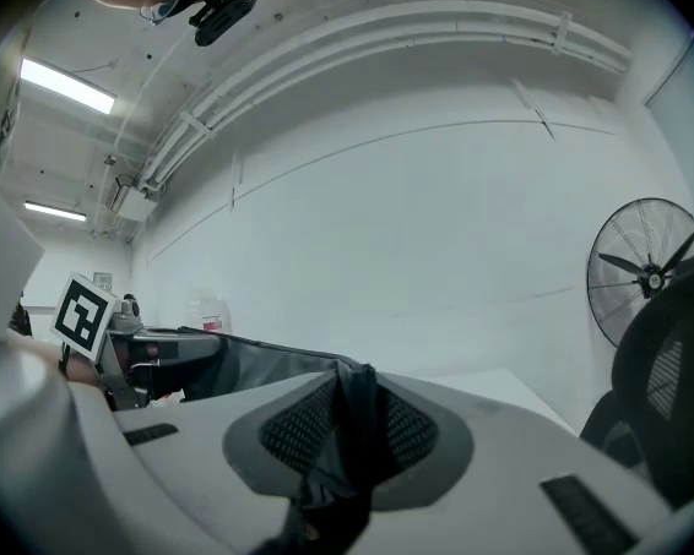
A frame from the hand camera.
Which is at a greater distance from the camera, the spot at pixel x=519, y=348 or the spot at pixel x=220, y=310?
spot at pixel x=220, y=310

Which lies at the greater depth: the spot at pixel x=255, y=243 or the spot at pixel x=500, y=348?
spot at pixel x=255, y=243

The spot at pixel x=422, y=364 — depth? [m] Digits only.
0.868

For this image, determine the depth of the spot at pixel x=210, y=215. [m] Digits only.
1.625

Please give distance of the spot at pixel x=422, y=364 from the spot at pixel x=220, y=310. [m] Digits only.
1.504

Guess how far the spot at pixel x=351, y=353 is from the lens. [m] Digits only.
1.008

